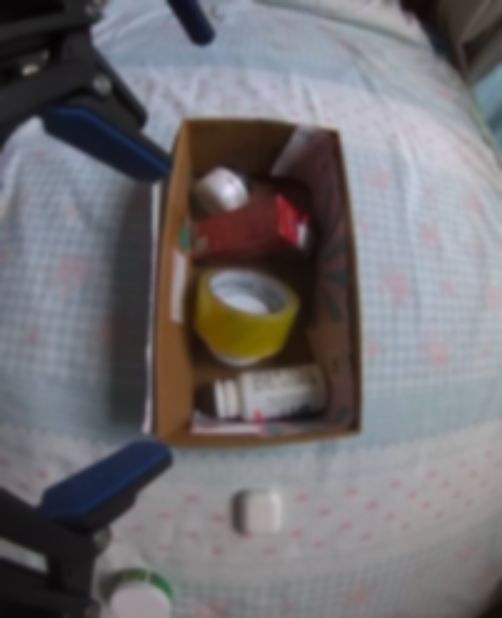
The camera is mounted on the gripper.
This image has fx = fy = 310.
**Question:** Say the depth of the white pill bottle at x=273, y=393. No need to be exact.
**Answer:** 28cm

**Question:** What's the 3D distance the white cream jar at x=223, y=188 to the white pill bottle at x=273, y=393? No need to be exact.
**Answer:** 22cm

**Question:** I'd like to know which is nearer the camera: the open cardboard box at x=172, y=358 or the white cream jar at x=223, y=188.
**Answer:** the open cardboard box

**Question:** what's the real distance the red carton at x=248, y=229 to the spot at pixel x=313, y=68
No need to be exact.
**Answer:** 45cm

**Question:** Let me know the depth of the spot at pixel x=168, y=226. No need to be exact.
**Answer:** 26cm

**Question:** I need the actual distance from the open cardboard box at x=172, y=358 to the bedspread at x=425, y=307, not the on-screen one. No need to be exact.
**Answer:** 32cm

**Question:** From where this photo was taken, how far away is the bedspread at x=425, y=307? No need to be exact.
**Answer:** 37cm

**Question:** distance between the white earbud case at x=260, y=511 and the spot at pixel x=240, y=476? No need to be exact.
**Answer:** 5cm

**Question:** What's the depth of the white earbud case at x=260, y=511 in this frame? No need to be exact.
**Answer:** 28cm

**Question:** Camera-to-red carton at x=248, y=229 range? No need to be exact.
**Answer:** 29cm

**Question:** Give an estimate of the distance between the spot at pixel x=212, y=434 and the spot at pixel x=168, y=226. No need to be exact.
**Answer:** 18cm

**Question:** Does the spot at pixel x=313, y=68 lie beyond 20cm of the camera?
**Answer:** yes

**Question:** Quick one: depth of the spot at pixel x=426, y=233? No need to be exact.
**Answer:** 40cm

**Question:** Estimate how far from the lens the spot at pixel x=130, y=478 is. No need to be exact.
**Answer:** 8cm

